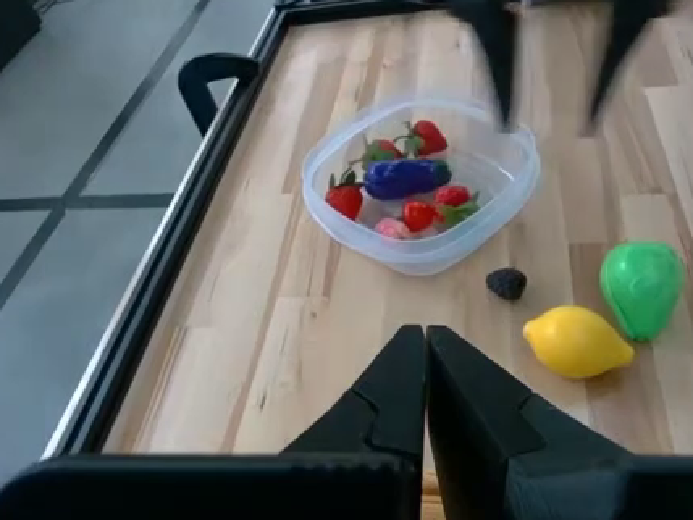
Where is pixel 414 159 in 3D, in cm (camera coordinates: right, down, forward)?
(6.4, -9.4, 48.4)

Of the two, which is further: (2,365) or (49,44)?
(49,44)

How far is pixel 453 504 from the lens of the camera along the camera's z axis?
8.0 centimetres

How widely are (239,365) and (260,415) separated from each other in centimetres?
4.6

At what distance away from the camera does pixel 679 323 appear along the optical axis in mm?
332

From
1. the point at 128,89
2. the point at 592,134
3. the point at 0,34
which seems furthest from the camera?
the point at 0,34

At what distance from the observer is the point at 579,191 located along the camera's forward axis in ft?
1.401

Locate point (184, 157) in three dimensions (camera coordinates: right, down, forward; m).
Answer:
(-0.689, -0.441, 2.304)

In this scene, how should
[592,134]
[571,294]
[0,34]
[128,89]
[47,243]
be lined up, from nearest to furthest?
1. [571,294]
2. [592,134]
3. [47,243]
4. [128,89]
5. [0,34]

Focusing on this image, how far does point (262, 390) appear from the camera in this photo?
376 mm

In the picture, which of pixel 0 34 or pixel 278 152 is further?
pixel 0 34

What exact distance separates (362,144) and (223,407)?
286mm

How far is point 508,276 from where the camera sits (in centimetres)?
36.7

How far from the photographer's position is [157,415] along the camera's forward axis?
381 millimetres

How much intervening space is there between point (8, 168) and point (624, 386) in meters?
2.905

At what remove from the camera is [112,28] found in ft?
11.247

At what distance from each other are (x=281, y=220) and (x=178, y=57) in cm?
283.5

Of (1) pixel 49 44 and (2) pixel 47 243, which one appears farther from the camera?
(1) pixel 49 44

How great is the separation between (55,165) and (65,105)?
0.549m

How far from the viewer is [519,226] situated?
0.416 metres

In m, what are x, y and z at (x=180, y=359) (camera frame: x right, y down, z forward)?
(-0.127, 0.076, 0.410)

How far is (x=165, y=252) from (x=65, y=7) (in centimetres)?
423.3

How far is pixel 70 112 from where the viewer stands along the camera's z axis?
280.4cm
